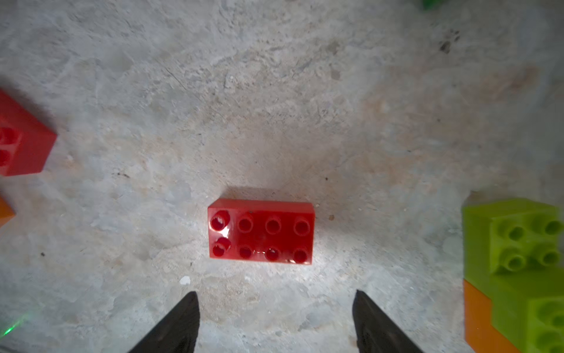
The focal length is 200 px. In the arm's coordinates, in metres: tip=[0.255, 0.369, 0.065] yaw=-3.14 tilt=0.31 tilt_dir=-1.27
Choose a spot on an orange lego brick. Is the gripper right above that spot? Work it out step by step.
Orange lego brick: pixel (484, 339)
Spot straight below the gripper: (279, 267)
Error right in the picture ≈ 0.131 m
Error up in the picture ≈ -0.043 m
Picture right, in the arm's axes = (cos(yaw), sin(yaw)) = (cos(-3.14), sin(-3.14)) = (-1.000, -0.002)
Picture up, in the arm's axes = (-sin(yaw), cos(yaw)) = (0.002, -1.000)
Move = error right · picture right + error up · picture up = 0.131 · (-1.000, -0.002) + (-0.043) · (0.002, -1.000) = (-0.131, 0.043) m
New position = tip + move = (0.255, 0.369) + (-0.131, 0.043) = (0.124, 0.412) m
Length of the move = √((-0.131)² + 0.043²) = 0.138 m
Lined up (within 0.02 m)? 0.138 ≥ 0.02, so no
